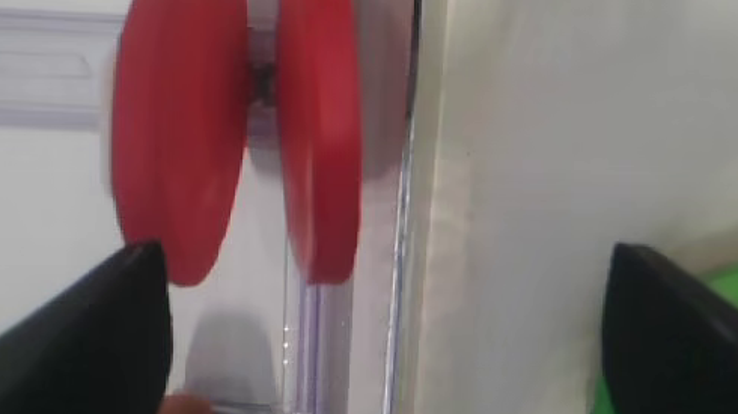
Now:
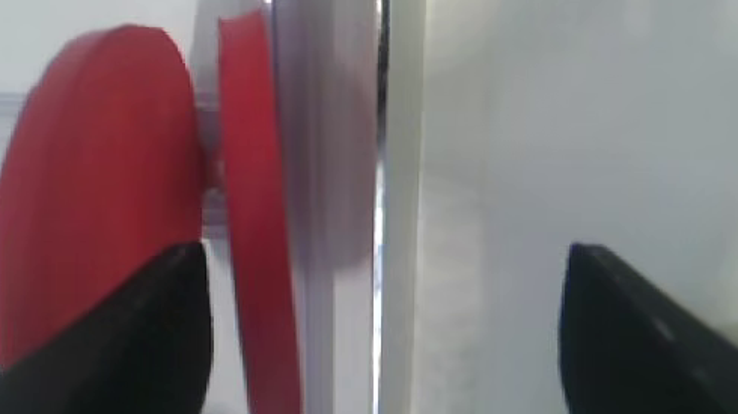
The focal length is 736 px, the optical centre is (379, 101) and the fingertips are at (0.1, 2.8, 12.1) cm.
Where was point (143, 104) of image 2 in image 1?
[215, 13]
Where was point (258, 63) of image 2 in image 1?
out of view
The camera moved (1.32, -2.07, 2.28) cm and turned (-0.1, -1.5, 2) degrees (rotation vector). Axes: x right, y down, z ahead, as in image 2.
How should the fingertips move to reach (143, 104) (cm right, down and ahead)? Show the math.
Same point in image 1: (215, 13)
Lens distortion: small
Corrected for the turn = (215, 13) rotated by (0.1, 1.5, -2) degrees = (232, 18)
Parallax in x = 232 - 143 = 89 px
Pixels from centre = 232 - 379 = -147 px
Depth = (focal length × move right - pixels from centre × move ahead) / parallax = (736 × 1.32 - (-147) × 2.28) / 89 = (971.52 - (-335.16)) / 89 = 1306.68 / 89 = 14.7 cm
Right of the camera = (x - centre x) × depth / focal length = (143 - 379) × 14.7 / 736 = -4.7 cm
Down from the camera = (y - centre y) × depth / focal length = (104 - 101) × 14.7 / 736 = 0.1 cm
Offset = (right, down, depth) - fingertips = (-4.7, 0.1, 14.7) - (0.1, 2.8, 12.1) = (-4.8, -2.7, 2.6) cm
Is that point where the fingertips would close? no
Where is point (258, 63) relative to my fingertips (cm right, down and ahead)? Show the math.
Same point in image 1: out of view, so can't triangulate
Estimated depth ≈ 11.8 cm
Right of the camera = (x - centre x) × depth / focal length = (258 - 379) × 11.8 / 736 = -1.9 cm
Down from the camera = (y - centre y) × depth / focal length = (63 - 101) × 11.8 / 736 = -0.6 cm
Offset = (right, down, depth) - fingertips = (-1.9, -0.6, 11.8) - (0.1, 2.8, 12.1) = (-2.0, -3.4, -0.3) cm
Is that point where the fingertips would close? no
